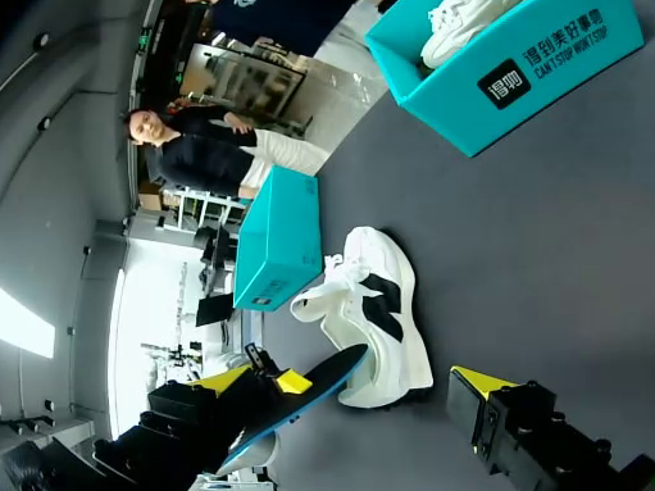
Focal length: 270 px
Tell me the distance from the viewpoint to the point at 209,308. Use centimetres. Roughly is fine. It's roughly 147 cm from the lens.
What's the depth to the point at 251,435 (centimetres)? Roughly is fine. Somewhere near 22 cm.
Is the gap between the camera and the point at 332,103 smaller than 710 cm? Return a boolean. true
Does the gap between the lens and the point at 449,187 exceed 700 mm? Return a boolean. false
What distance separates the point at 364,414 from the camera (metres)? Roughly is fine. Its depth is about 0.40 m.
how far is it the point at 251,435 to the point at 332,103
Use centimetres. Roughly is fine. I'd say 345 cm.
